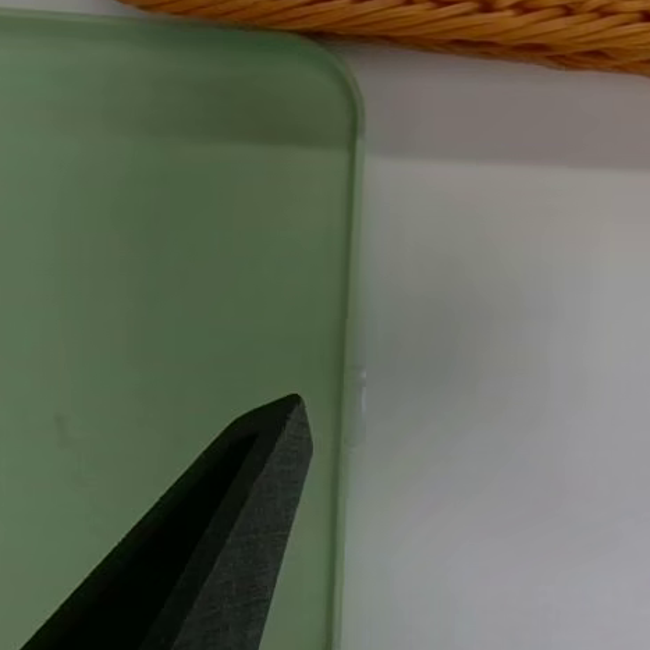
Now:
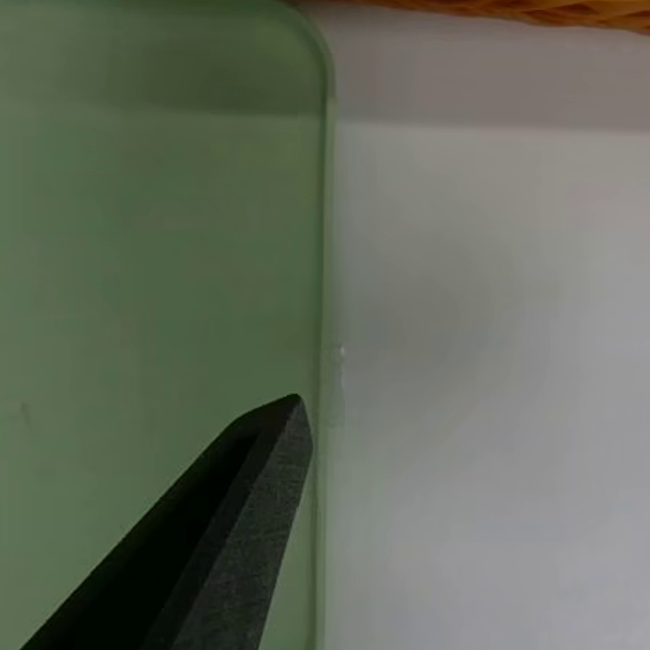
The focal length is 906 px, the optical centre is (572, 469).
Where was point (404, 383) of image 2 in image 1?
[421, 404]
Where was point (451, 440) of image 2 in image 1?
[465, 459]
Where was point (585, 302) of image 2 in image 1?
[596, 330]
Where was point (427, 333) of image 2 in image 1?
[445, 356]
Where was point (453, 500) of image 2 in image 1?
[465, 517]
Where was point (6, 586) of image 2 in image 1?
[33, 591]
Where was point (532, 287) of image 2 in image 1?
[546, 314]
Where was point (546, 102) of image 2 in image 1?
[562, 140]
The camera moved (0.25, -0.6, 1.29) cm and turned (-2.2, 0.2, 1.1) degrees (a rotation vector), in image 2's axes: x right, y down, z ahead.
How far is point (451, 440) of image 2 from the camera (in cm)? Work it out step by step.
In image 1: (465, 459)
Lens distortion: small
With the camera's turn undone = (465, 459) rotated by (2.2, -0.2, -1.1) degrees = (461, 426)
Disparity in y = 426 - 440 = -14 px
Pixels from centre = 426 - 469 = -43 px
Depth = (focal length * move down - pixels from centre * move ahead) / disparity = (906 * (-0.6) - (-43) * 1.29) / (-14) = (-543.6 - (-55.47)) / (-14) = -488.13 / (-14) = 34.9 cm
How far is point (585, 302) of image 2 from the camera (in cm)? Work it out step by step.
In image 1: (596, 330)
Lens distortion: small
With the camera's turn undone = (596, 330) rotated by (2.2, -0.2, -1.1) degrees = (590, 294)
Disparity in y = 294 - 302 = -8 px, too small to triangulate
Depth by eye ~ 34.7 cm
